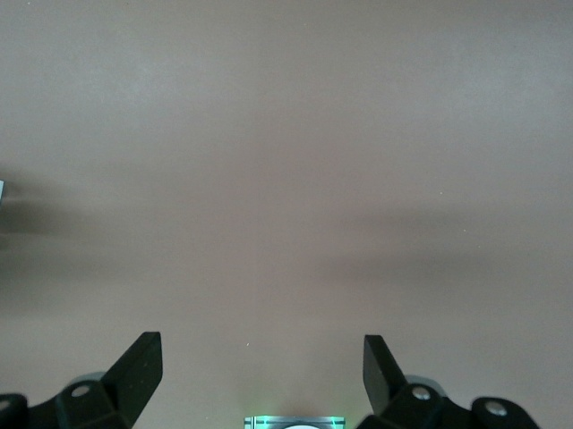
**How much distance separates the camera from the point at [3, 140]? Reply in plain English.**
About 20.9 inches from the camera.

**Depth to the point at [423, 69], please. Reply in plain English.**
Roughly 20.5 inches from the viewpoint.

**Depth of the point at [235, 226] from the viewer? Reply in plain English.**
The camera is 22.4 inches from the point at [235, 226].

**How far is the point at [256, 320] from where the picture was taken? Reply in plain English.**
The depth is 23.9 inches.

**Which object has the greater depth, the point at [507, 349] or the point at [442, 105]? Reply in plain English.**
The point at [507, 349] is farther.

**Check whether the distance from the camera to the point at [452, 133] exceeds 40 inches. Reply YES or NO.**
NO.

